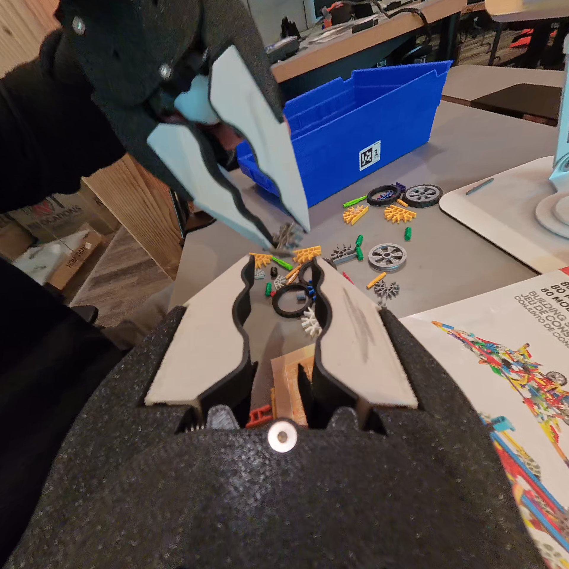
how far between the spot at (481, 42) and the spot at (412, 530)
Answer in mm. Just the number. 4271
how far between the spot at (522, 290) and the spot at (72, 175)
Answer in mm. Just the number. 482
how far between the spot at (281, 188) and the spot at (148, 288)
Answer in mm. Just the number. 1792
